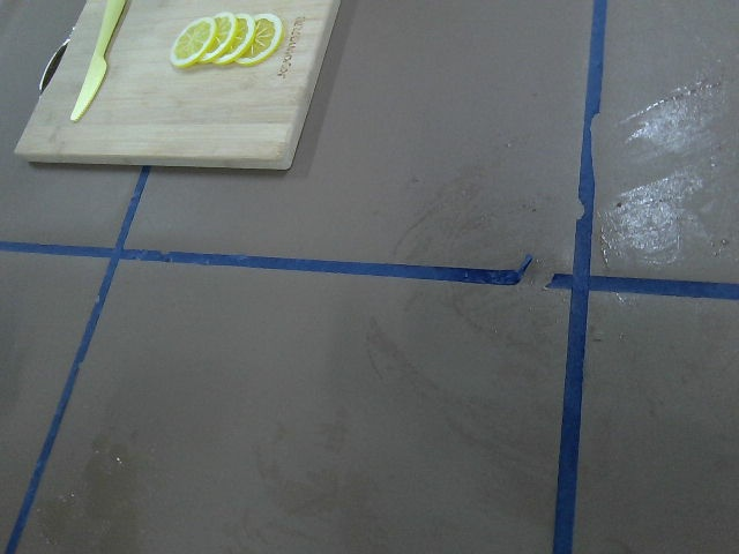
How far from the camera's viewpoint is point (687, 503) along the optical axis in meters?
0.29

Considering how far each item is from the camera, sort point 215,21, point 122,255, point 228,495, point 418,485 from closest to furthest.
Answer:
1. point 418,485
2. point 228,495
3. point 122,255
4. point 215,21

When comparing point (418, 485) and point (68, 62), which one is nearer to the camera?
point (418, 485)

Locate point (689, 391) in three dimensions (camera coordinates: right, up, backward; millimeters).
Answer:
(184, -68, -308)

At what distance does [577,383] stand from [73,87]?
1.875 feet

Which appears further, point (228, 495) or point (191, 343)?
point (191, 343)

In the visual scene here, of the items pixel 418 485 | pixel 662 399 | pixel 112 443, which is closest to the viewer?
pixel 662 399

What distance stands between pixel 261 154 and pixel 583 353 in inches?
11.69

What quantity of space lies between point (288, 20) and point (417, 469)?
1.352 feet

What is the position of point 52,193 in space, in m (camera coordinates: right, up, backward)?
(-0.325, 0.084, -0.544)

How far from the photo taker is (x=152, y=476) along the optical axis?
39.5 centimetres

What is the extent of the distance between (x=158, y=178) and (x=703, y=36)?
46.5cm

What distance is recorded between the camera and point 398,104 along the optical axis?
447mm

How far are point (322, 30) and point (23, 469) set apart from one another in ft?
1.48

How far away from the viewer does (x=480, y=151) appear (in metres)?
0.41

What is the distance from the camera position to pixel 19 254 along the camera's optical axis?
0.53 meters

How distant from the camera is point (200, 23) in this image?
0.53m

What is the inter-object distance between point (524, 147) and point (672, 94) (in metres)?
0.11

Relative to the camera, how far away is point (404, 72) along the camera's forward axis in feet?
1.50

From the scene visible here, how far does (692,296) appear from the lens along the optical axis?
0.33 m

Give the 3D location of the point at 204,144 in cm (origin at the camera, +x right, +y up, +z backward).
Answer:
(-14.8, 11.7, -47.8)

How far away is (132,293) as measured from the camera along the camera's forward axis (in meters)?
0.46
